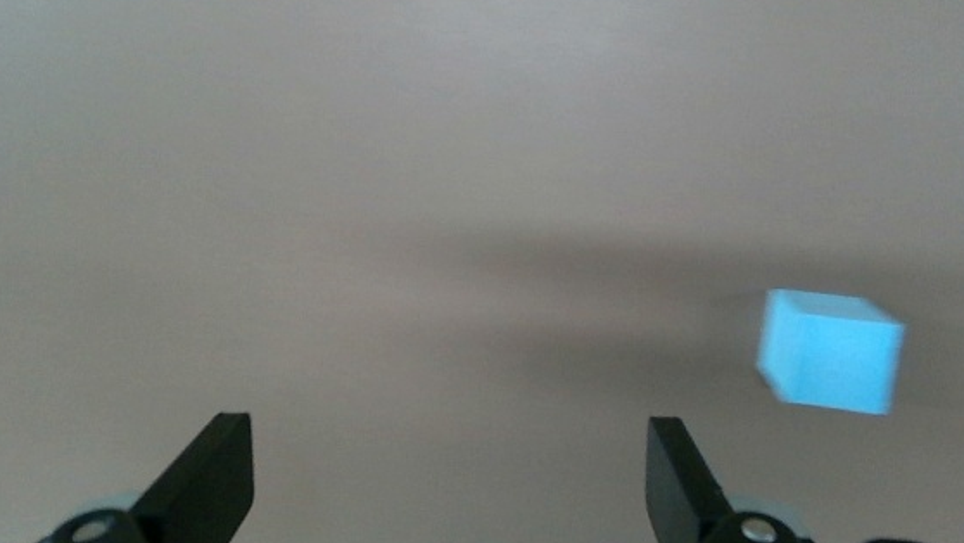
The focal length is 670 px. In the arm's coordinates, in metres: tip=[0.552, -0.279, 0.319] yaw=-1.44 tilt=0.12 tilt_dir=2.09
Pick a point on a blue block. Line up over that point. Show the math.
Blue block: pixel (828, 353)
Where the gripper would land: (532, 199)
Gap right in the image ≈ 0.194 m
Gap up in the image ≈ -0.093 m
Image right, in the arm's axes = (cos(yaw), sin(yaw)) = (cos(-1.44), sin(-1.44)) = (0.130, -0.991)
Image up, in the arm's axes = (-sin(yaw), cos(yaw)) = (0.991, 0.130)
Move = gap right * image right + gap up * image up = 0.194 * (0.130, -0.991) + (-0.093) * (0.991, 0.130) = (-0.067, -0.204) m
Goal = tip + move = (0.552, -0.279) + (-0.067, -0.204) = (0.485, -0.483) m
Distance to move = sqrt((-0.067)^2 + (-0.204)^2) = 0.215 m
Lined up before moving (within 0.02 m)? 0.215 >= 0.02, so no
